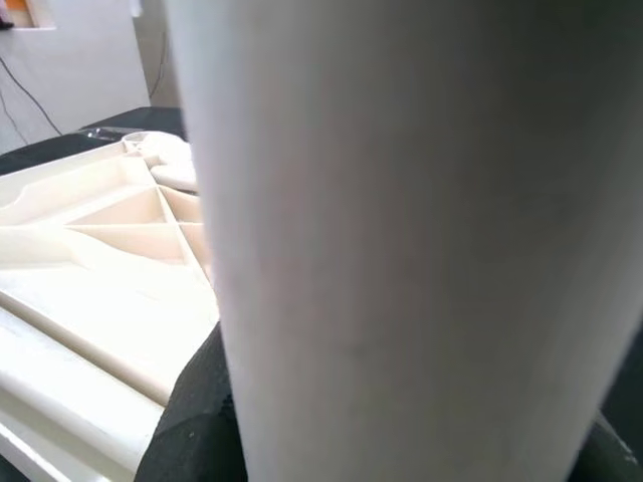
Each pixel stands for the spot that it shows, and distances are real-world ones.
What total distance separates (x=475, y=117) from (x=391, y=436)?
0.05 m

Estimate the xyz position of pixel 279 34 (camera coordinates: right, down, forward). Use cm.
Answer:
(-0.4, -2.2, 4.3)

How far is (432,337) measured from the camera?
54 millimetres

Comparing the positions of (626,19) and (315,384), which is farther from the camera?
(315,384)

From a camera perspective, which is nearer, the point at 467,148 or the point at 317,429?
the point at 467,148

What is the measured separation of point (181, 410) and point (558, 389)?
58 millimetres

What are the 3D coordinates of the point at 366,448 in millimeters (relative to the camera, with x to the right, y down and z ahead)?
(7, 34, 64)

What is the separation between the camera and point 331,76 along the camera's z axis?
44mm

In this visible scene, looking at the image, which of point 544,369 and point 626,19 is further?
point 544,369

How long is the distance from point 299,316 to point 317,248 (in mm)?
11

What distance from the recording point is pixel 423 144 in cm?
4.4

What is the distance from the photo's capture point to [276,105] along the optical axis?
0.05 m

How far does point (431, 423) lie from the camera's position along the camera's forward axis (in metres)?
0.06

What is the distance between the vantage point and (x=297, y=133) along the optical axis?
0.155 ft

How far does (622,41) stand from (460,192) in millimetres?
21

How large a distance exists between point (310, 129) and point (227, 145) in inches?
0.47

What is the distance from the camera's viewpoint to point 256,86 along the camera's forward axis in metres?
0.05

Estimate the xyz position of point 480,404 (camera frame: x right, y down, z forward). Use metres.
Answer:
(0.023, 0.025, 0.059)

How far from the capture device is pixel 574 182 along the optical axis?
46mm

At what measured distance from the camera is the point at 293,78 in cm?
4.5
